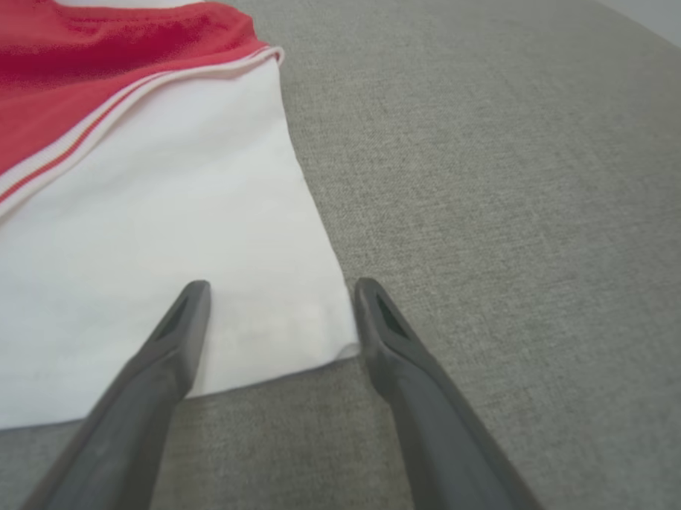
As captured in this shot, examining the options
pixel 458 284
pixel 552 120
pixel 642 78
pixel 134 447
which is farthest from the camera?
pixel 642 78

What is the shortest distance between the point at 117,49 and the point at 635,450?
0.728 feet

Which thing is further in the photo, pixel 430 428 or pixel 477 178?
pixel 477 178

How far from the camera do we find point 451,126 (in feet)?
0.513

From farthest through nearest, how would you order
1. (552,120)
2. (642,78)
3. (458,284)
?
(642,78) > (552,120) > (458,284)

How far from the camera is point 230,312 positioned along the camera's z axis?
0.333 feet

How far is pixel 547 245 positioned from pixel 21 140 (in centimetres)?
18.2

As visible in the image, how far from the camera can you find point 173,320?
3.41 inches

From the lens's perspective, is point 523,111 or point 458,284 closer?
point 458,284

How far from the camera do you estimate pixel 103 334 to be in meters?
0.095

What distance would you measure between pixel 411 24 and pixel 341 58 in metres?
0.057

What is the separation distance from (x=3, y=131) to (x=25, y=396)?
0.097 meters

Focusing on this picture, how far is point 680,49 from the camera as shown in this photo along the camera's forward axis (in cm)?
21.3

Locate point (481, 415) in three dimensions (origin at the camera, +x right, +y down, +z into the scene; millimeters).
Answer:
(35, 41, 93)

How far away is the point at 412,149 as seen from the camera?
14.6cm

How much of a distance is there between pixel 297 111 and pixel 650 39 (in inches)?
8.10

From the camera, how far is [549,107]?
16.8 cm

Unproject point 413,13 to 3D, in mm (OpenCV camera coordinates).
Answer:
(41, -138, 222)

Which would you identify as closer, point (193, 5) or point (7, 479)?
point (7, 479)

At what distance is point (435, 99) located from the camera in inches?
6.55

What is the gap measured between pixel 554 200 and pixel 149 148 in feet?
0.462

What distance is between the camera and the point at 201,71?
0.138 metres

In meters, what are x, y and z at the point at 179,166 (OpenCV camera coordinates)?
(-0.055, -0.031, 0.123)
